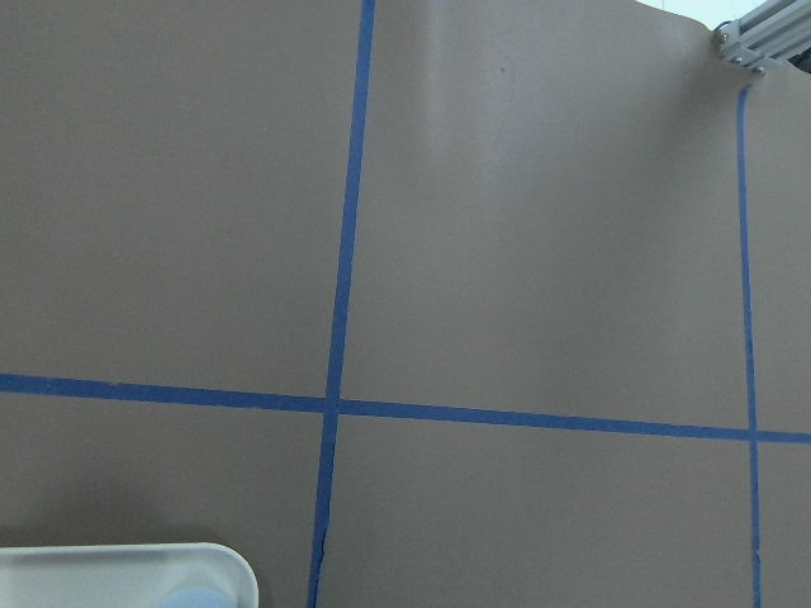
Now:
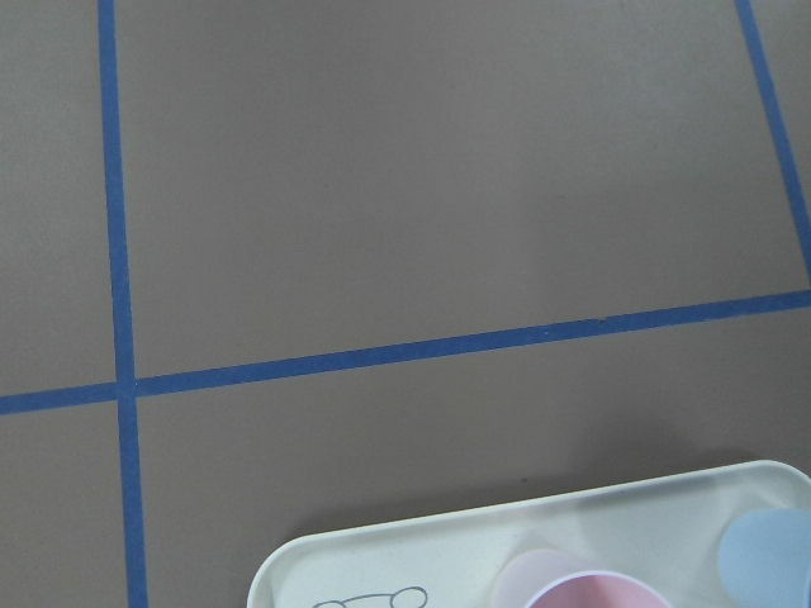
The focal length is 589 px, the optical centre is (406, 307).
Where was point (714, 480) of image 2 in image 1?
[166, 554]
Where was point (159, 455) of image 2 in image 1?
out of view
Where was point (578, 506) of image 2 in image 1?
[14, 561]
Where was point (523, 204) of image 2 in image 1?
[72, 254]
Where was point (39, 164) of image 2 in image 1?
out of view
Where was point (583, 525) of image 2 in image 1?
[16, 579]
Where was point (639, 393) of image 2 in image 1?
[125, 461]
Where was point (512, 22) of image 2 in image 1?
[129, 77]
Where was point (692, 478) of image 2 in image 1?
[143, 550]
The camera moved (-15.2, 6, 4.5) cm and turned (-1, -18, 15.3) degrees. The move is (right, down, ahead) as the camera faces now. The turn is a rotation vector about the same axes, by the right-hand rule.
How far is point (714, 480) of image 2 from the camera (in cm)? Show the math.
In image 1: (166, 554)
Lens distortion: small
Without the rotation = (166, 554) rotated by (1, 18, -15.3) degrees = (428, 556)
Shift in x = 428 − 714 = -286 px
Pixels from centre = 428 − 406 = 22 px
Depth = (focal length × move right − pixels from centre × move ahead) / shift = (589 × (-15.2) − 22 × 4.5) / (-286) = (-8952.8 − 99) / (-286) = -9051.8 / (-286) = 31.6 cm
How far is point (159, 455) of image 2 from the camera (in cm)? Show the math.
In image 1: out of view, so can't triangulate
Estimated depth ≈ 31.4 cm
